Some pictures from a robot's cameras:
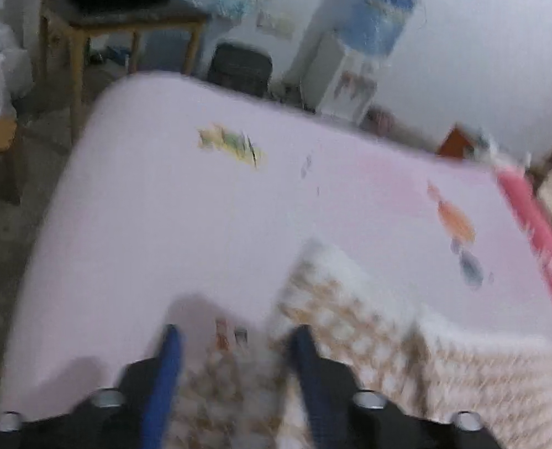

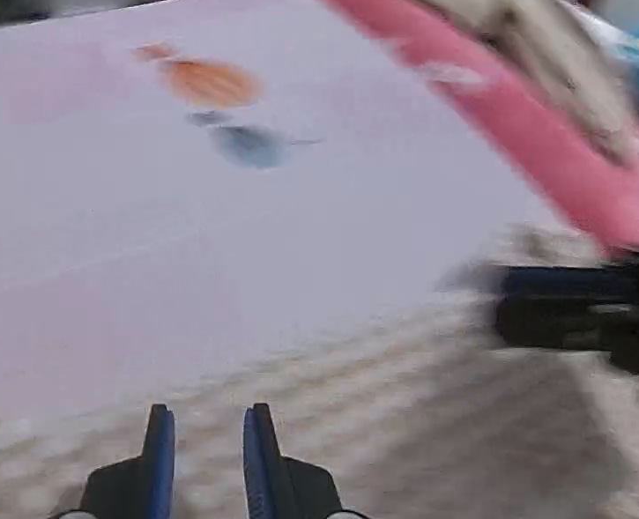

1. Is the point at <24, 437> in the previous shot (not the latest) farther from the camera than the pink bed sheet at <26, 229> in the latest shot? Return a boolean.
false
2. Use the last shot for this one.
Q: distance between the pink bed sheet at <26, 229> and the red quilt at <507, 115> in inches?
14.8
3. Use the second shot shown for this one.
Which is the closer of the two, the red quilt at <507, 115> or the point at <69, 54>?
point at <69, 54>
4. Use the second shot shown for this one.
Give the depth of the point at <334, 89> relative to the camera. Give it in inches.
15.1
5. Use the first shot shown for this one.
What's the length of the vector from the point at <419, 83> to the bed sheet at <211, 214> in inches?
66.4
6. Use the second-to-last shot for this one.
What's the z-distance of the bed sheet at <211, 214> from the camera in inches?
9.2
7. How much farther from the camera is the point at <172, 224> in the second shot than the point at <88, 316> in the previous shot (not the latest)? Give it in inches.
3.8
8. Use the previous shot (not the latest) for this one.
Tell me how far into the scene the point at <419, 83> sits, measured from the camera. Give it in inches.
60.4
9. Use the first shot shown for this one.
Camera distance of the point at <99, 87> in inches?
42.3
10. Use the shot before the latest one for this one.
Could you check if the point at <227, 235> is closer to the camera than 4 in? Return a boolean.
false
